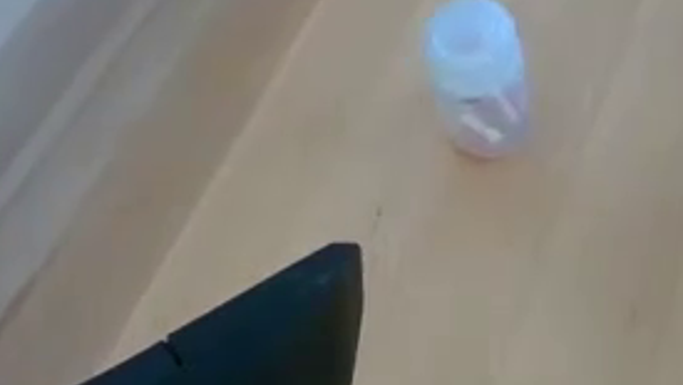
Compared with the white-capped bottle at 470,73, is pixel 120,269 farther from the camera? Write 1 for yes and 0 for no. 1
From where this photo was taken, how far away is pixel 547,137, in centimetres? Around 30.7 cm.
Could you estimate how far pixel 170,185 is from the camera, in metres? That's 0.350 m.
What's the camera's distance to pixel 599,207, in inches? Maybe 11.3 in.
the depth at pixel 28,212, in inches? It's roughly 14.3 in from the lens.
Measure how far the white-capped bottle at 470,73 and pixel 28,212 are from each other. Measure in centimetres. ~20.2 cm
